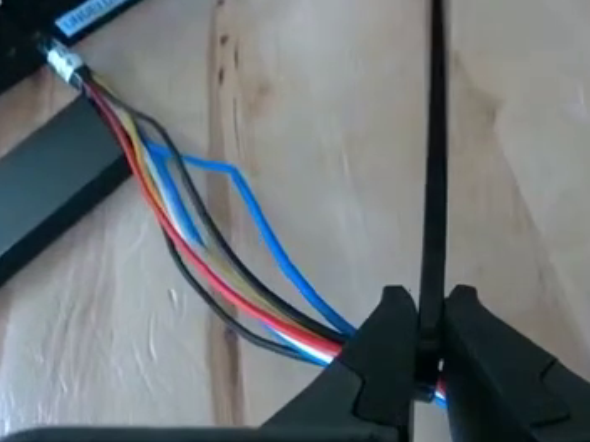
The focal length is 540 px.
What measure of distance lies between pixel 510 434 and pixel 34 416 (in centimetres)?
16.6

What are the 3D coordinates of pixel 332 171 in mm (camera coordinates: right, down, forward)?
(13, -16, 180)

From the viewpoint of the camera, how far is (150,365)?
172mm

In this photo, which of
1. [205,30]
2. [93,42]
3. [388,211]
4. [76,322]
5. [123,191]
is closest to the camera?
[388,211]

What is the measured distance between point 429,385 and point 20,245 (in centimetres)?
17.2

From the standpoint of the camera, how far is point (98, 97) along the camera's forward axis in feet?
0.769

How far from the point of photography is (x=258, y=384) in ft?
0.506

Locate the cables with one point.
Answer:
[193, 225]

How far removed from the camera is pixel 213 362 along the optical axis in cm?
16.4

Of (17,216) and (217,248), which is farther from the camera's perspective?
(17,216)

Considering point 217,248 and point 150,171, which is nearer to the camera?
point 217,248

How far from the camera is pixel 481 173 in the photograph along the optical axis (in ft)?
0.513

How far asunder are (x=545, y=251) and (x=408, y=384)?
8.9cm

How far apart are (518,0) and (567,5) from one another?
0.057ft

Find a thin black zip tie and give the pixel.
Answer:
[433,118]

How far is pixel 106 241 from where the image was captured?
20.6 centimetres

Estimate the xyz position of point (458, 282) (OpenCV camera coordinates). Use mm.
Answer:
(45, 17, 144)

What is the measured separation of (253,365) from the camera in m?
0.158

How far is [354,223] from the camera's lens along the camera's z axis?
16.7cm
